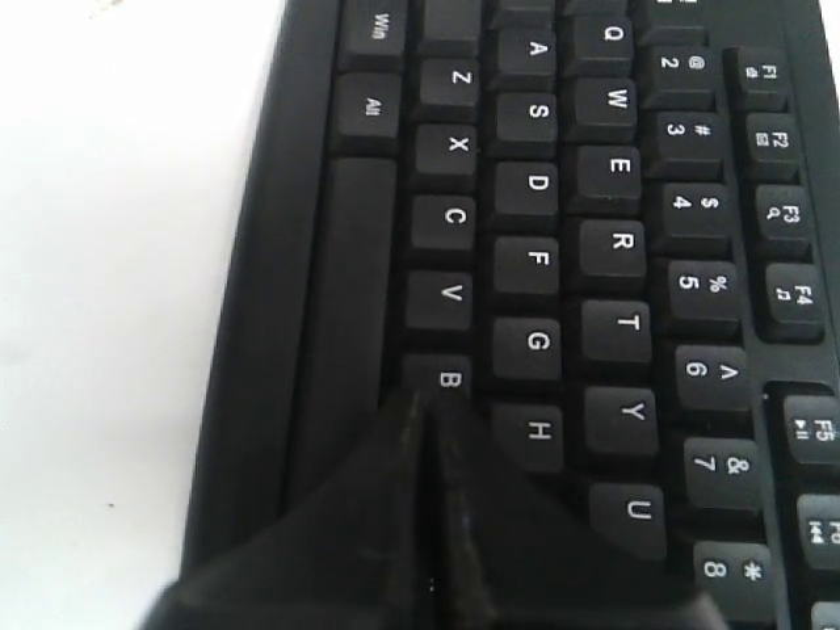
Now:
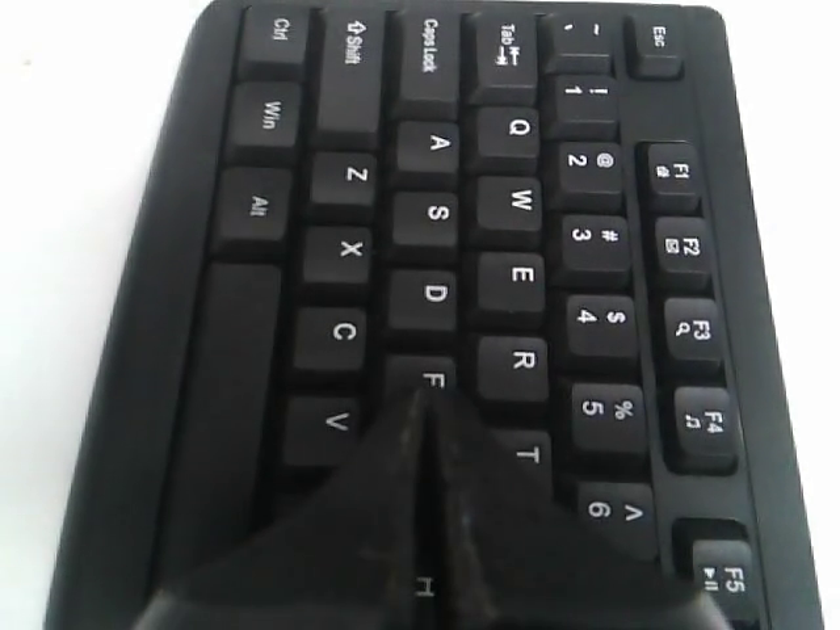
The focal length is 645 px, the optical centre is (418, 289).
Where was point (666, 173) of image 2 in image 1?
[754, 75]
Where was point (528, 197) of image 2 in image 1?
[623, 96]
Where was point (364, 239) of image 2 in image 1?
[470, 136]
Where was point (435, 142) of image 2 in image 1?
[533, 48]
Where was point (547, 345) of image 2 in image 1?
[643, 230]
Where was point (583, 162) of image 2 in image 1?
[675, 64]
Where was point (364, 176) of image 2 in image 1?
[468, 79]
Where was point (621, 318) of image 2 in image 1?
[714, 204]
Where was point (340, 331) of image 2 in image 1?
[452, 216]
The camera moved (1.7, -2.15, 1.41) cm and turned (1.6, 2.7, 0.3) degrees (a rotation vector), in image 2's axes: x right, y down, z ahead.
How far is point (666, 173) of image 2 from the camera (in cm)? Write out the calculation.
Match in image 1: (754, 75)
Lens distortion: small
Corrected for the turn = (754, 75) rotated by (-1.6, -2.7, -0.3) degrees = (713, 98)
Disparity in y = 98 - 173 = -75 px
Pixels from centre = 98 - 289 = -191 px
Depth = (focal length * move down - pixels from centre * move ahead) / disparity = (645 * (-2.15) - (-191) * 1.41) / (-75) = (-1386.75 - (-269.31)) / (-75) = -1117.44 / (-75) = 14.9 cm
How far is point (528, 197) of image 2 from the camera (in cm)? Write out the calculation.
Match in image 1: (623, 96)
Lens distortion: small
Corrected for the turn = (623, 96) rotated by (-1.6, -2.7, -0.3) degrees = (588, 117)
Disparity in y = 117 - 197 = -80 px
Pixels from centre = 117 - 289 = -172 px
Depth = (focal length * move down - pixels from centre * move ahead) / disparity = (645 * (-2.15) - (-172) * 1.41) / (-80) = (-1386.75 - (-242.52)) / (-80) = -1144.23 / (-80) = 14.3 cm
